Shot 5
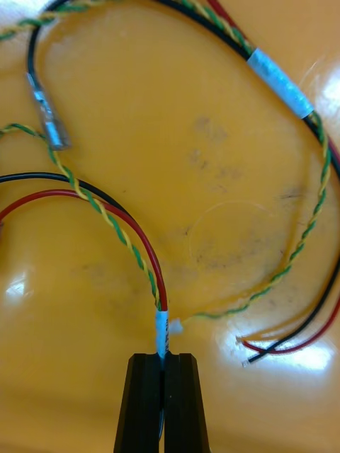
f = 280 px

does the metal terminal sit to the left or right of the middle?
Left.
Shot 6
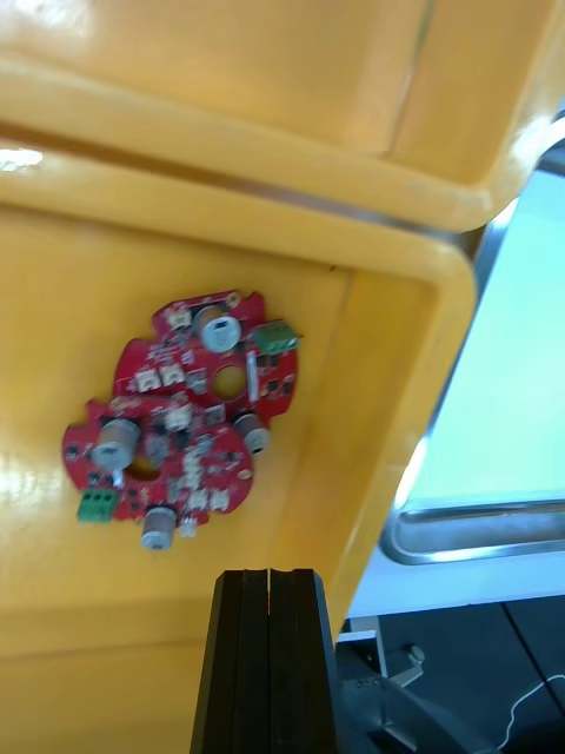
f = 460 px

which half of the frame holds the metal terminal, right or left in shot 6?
Left.
